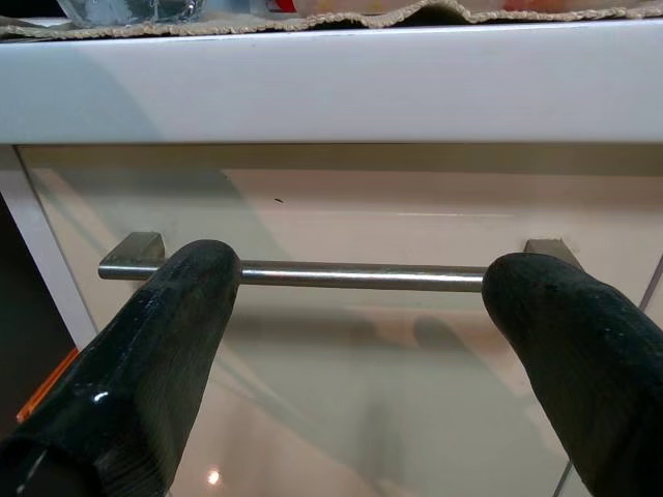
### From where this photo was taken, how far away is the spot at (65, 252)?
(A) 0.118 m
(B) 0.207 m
B

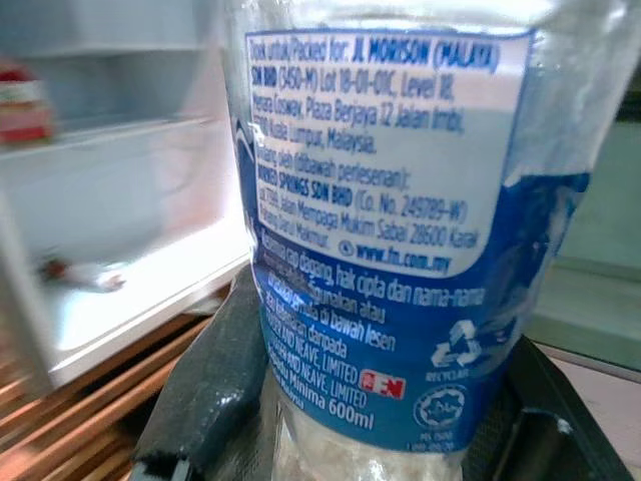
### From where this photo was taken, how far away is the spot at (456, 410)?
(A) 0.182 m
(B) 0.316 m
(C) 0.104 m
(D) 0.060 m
D

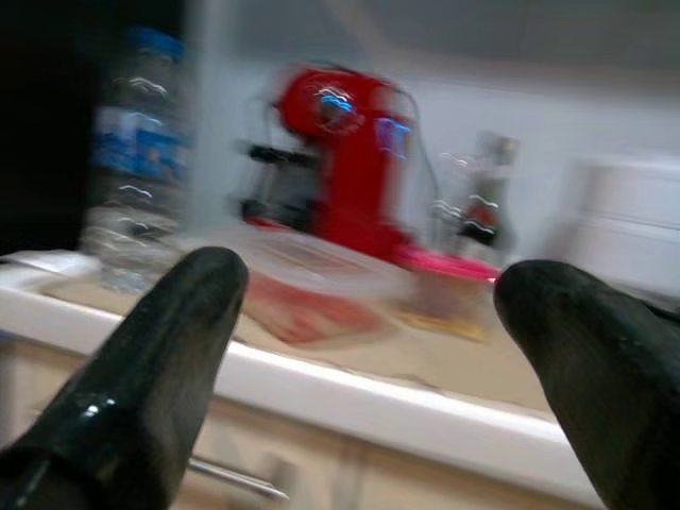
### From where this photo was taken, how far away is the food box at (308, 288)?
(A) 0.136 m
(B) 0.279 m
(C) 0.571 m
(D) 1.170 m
B

